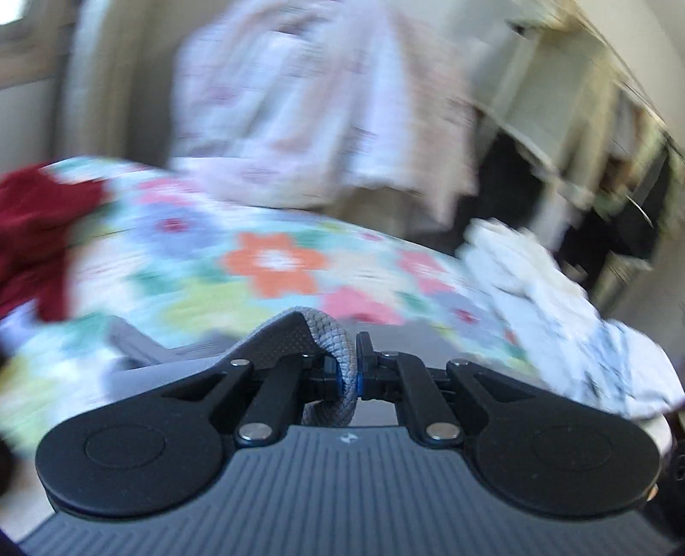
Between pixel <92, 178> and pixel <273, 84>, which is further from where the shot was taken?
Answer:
Pixel <273, 84>.
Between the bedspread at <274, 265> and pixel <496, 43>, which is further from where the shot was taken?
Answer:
Pixel <496, 43>.
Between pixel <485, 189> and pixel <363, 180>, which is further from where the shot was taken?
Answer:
Pixel <485, 189>.
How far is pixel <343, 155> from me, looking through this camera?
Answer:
28.6 in.
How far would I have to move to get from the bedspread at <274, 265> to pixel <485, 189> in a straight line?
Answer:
34.3 in.
